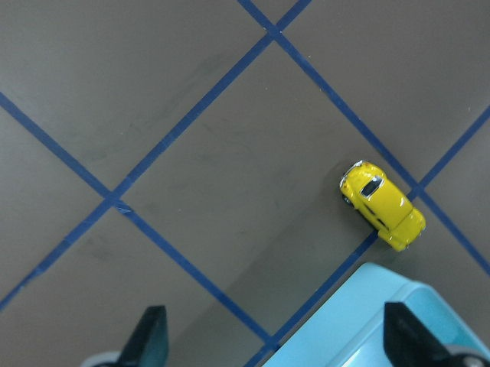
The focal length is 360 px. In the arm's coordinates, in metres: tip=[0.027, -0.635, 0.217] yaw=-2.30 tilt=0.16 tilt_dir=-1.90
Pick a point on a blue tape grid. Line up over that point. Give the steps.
Blue tape grid: pixel (111, 200)
Where the gripper would land: (227, 228)
Gap right in the picture ~ -0.117 m
Gap up in the picture ~ 0.033 m
Picture right, in the arm's axes = (cos(yaw), sin(yaw)) = (cos(-2.30), sin(-2.30)) = (-0.666, -0.746)
Picture up, in the arm's axes = (-sin(yaw), cos(yaw)) = (0.746, -0.666)
Move = gap right * picture right + gap up * picture up = -0.117 * (-0.666, -0.746) + 0.033 * (0.746, -0.666) = (0.103, 0.065) m
New position = tip + move = (0.027, -0.635) + (0.103, 0.065) = (0.130, -0.570) m
Length of the move = sqrt(0.103**2 + 0.065**2) = 0.122 m
Lined up before the move (within 0.02 m)? 0.122 >= 0.02, so no
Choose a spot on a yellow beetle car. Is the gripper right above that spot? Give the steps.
Yellow beetle car: pixel (366, 187)
Where the gripper would land: (227, 228)
Gap right in the picture ~ 0.140 m
Gap up in the picture ~ 0.041 m
Picture right, in the arm's axes = (cos(yaw), sin(yaw)) = (cos(-2.30), sin(-2.30)) = (-0.666, -0.746)
Picture up, in the arm's axes = (-sin(yaw), cos(yaw)) = (0.746, -0.666)
Move = gap right * picture right + gap up * picture up = 0.140 * (-0.666, -0.746) + 0.041 * (0.746, -0.666) = (-0.063, -0.132) m
New position = tip + move = (0.027, -0.635) + (-0.063, -0.132) = (-0.036, -0.767) m
Length of the move = sqrt((-0.063)**2 + (-0.132)**2) = 0.146 m
Lined up (within 0.02 m)? 0.146 >= 0.02, so no
